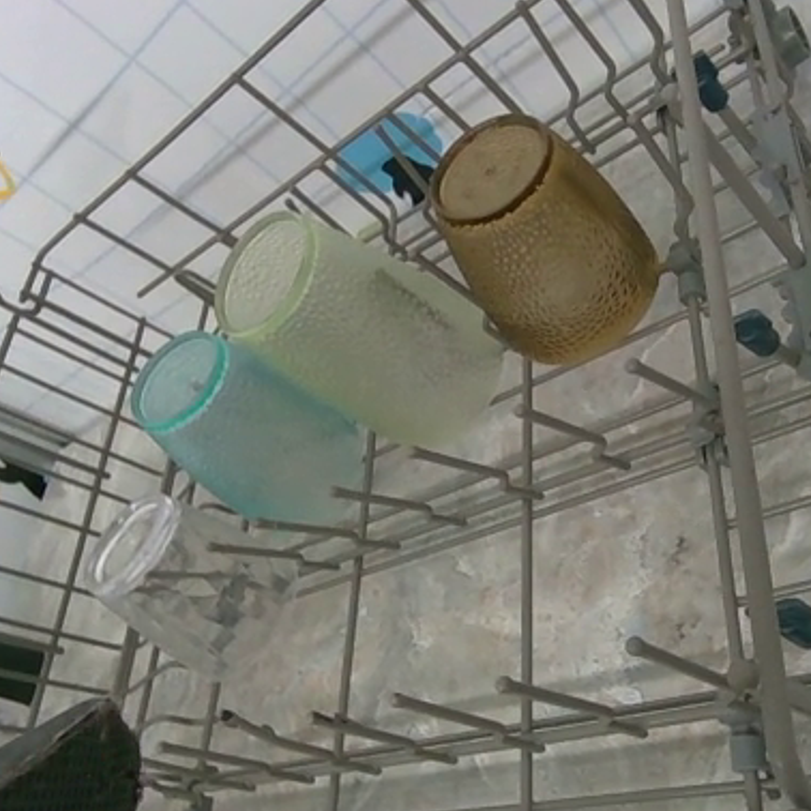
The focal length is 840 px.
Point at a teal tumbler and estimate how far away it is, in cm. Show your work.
Location: (267, 447)
Endpoints: (146, 364), (329, 491)
Size in the image = sqrt((329 - 146)^2 + (491 - 364)^2) = 223 px
Real size: about 10.7 cm
Depth = focal length * real size / size in the image = 840 * 10.7 / 223 = 40.3 cm
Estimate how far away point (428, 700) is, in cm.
40.1
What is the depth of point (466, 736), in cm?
34.5
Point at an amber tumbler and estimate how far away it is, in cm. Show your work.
Location: (552, 254)
Endpoints: (464, 135), (616, 343)
Size in the image = sqrt((616 - 464)^2 + (343 - 135)^2) = 258 px
Real size: about 9.8 cm
Depth = focal length * real size / size in the image = 840 * 9.8 / 258 = 31.9 cm
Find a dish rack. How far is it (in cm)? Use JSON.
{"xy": [777, 713], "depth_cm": 13.2}
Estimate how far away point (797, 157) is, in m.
0.284
